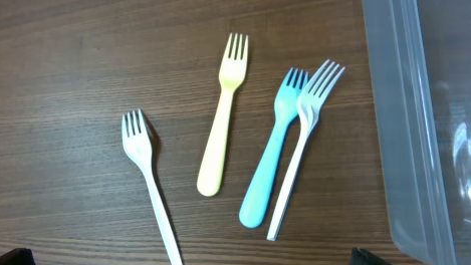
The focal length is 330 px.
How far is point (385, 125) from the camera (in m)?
0.30
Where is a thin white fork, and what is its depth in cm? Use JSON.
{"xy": [137, 145], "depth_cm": 32.2}
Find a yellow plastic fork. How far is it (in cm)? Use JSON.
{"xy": [235, 57], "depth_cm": 32.6}
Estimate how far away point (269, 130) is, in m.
0.32
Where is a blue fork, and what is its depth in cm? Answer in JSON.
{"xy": [259, 190], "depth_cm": 30.3}
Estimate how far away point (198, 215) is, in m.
0.32
